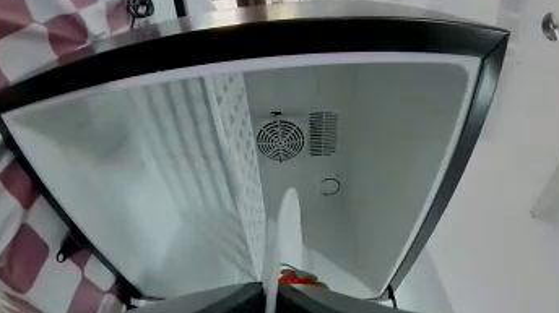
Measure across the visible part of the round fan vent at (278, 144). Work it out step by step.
True span ~ 7.4 cm
Edges: (271, 159), (290, 121)
Apparent span = sqrt((290 - 271)**2 + (159 - 121)**2) = 42 px
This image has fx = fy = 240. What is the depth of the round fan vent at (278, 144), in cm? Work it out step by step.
Distance from the camera = focal length * true span / apparent span = 240 * 7.4 / 42 = 42.3 cm
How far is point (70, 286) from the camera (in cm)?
27.8
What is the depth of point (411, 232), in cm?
24.2
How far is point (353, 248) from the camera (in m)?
0.412
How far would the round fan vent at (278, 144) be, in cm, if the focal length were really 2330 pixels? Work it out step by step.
Distance from the camera = focal length * true span / apparent span = 2330 * 7.4 / 42 = 410.5 cm
